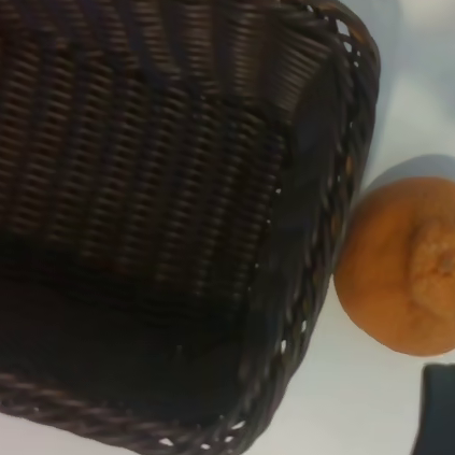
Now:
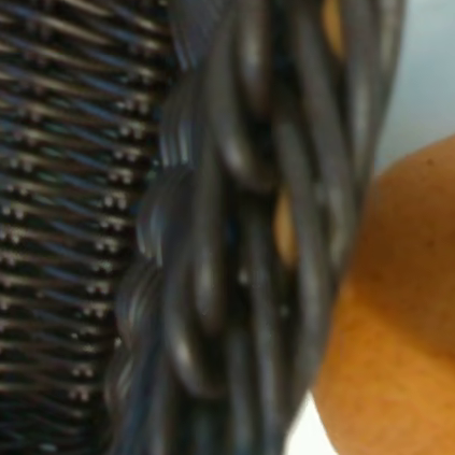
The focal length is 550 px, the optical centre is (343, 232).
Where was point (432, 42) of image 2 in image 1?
[396, 156]
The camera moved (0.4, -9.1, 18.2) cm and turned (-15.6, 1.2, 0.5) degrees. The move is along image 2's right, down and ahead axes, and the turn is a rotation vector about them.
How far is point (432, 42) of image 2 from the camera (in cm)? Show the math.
In image 1: (396, 156)
Lens distortion: small
With the camera's turn undone = (396, 156) rotated by (15.6, -1.2, -0.5) degrees = (387, -7)
Parallax in y = -7 − 42 = -49 px
Pixels from centre = -7 − 232 = -239 px
Depth = (focal length × move down − pixels from centre × move ahead) / parallax = (550 × (-9.1) − (-239) × 18.2) / (-49) = (-5005 − (-4349.8)) / (-49) = -655.2 / (-49) = 13.4 cm
